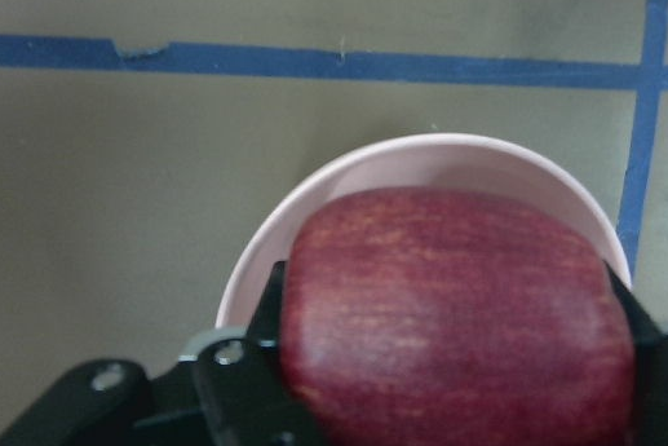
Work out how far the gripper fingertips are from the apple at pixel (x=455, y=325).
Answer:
~4.8cm
